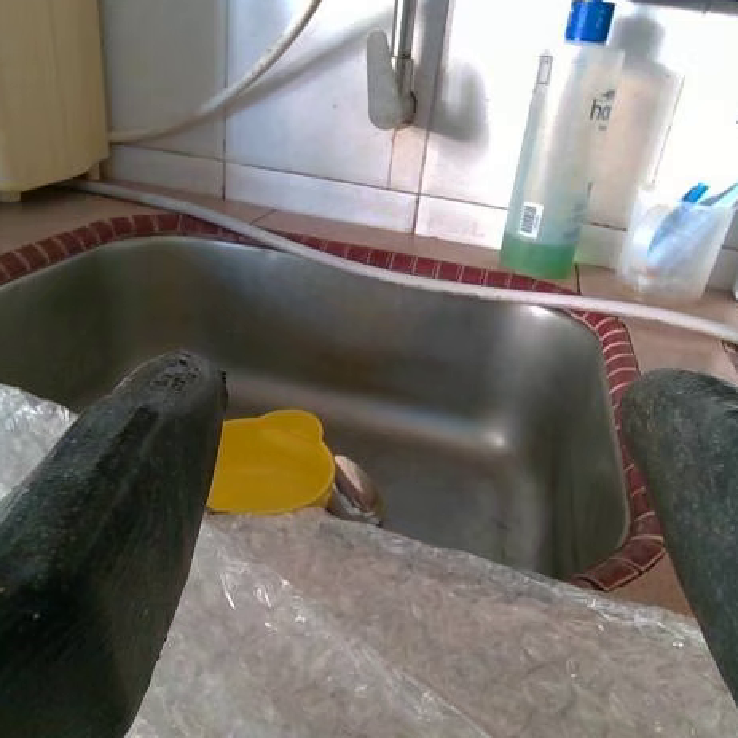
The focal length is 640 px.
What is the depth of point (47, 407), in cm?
21.1
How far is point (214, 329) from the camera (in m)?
0.567
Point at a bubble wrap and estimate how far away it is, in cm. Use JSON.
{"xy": [322, 625], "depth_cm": 14.8}
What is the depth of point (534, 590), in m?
0.172
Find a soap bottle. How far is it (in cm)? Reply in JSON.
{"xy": [577, 75], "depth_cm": 45.5}
